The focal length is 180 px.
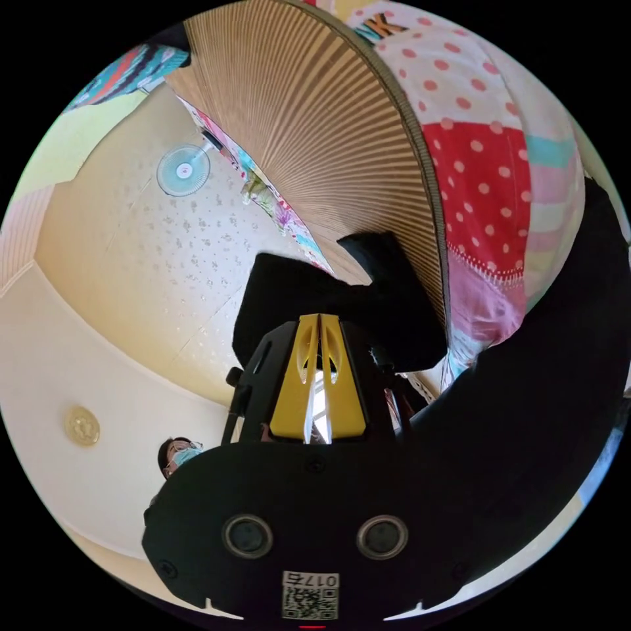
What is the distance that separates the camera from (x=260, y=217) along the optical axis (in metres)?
1.220

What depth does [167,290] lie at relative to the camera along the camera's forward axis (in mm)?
1286

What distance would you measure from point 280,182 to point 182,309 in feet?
4.921

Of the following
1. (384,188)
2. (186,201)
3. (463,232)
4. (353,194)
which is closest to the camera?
(463,232)

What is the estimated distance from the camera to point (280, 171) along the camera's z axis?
399 mm

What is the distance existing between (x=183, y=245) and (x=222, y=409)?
228.1 centimetres

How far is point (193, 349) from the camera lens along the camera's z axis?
1.693 m

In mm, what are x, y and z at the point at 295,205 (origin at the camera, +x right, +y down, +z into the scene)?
(-73, -416, 580)

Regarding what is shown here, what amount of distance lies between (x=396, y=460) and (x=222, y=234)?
5.076 ft

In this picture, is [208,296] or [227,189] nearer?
[227,189]

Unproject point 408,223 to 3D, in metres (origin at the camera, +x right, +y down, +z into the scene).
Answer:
(0.092, -0.098, 0.154)

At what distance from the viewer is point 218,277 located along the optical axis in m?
1.386

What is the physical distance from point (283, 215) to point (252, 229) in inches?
19.71

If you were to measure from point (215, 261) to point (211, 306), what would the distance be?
425 mm

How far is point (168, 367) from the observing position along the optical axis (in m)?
1.726

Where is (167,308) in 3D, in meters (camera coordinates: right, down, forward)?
(-1.375, -0.120, 1.371)

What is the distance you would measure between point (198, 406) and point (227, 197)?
97.74 inches

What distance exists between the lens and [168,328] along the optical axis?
1.478m

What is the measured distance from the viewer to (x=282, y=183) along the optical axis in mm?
477

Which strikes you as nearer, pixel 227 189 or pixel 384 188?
pixel 384 188

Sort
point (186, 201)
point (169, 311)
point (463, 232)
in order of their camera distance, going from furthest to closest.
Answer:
1. point (169, 311)
2. point (186, 201)
3. point (463, 232)

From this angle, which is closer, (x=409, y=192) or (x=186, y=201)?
(x=409, y=192)

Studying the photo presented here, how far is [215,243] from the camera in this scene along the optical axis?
1.228m
